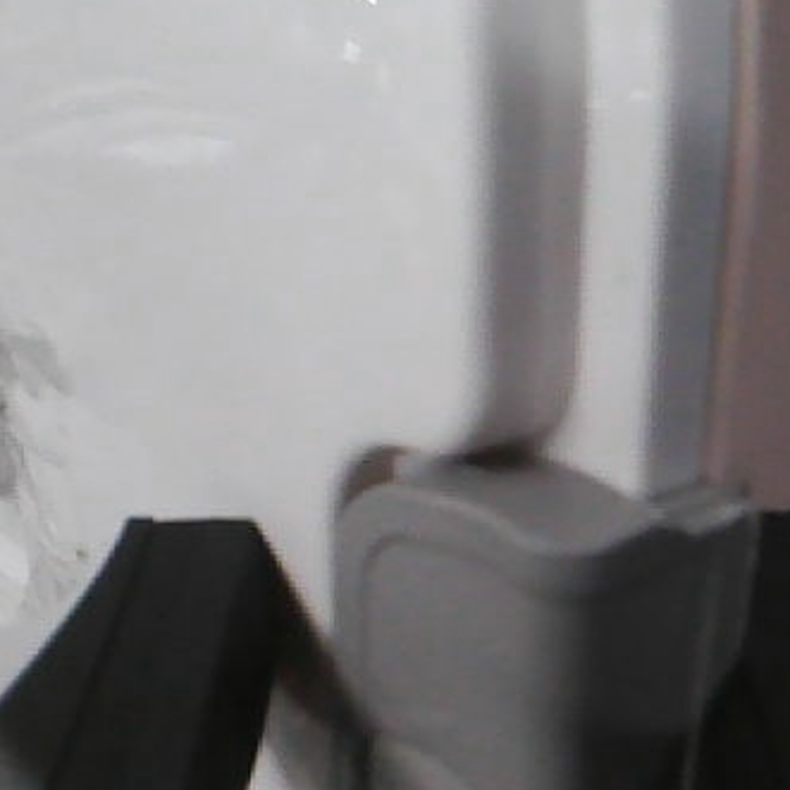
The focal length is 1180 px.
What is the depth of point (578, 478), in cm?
9.4
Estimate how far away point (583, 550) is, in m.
0.083
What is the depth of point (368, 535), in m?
0.098
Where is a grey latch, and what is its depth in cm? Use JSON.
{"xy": [540, 624], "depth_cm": 8.6}
